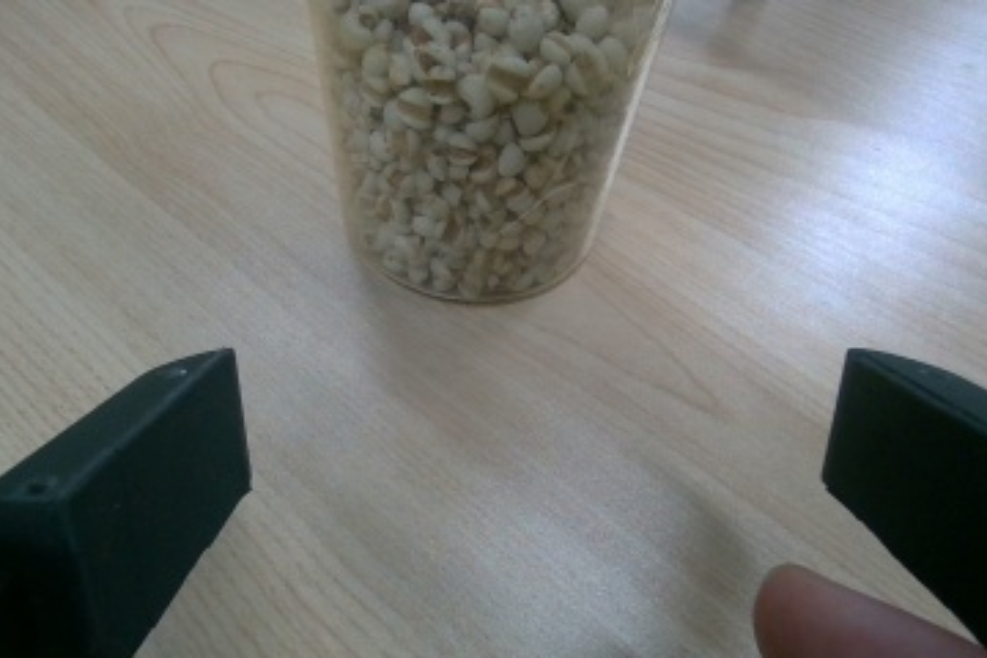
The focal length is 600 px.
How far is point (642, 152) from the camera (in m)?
0.188
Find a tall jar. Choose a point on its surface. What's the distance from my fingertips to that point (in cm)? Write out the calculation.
Where the fingertips would meet: at (531, 374), depth ≈ 11.2 cm
Tall jar: at (483, 89), depth ≈ 10.3 cm
Ahead = object depth - fingertip depth = 10.3 - 11.2 = -0.9 cm
Right of the fingertips ≈ -0.9 cm
Down from the fingertips ≈ -5.0 cm
Total distance = √(ahead² + right² + down²) = √((-0.9)² + (-0.9)² + (-5.0)²) = 5.2 cm
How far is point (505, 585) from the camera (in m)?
0.113
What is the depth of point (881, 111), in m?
0.209
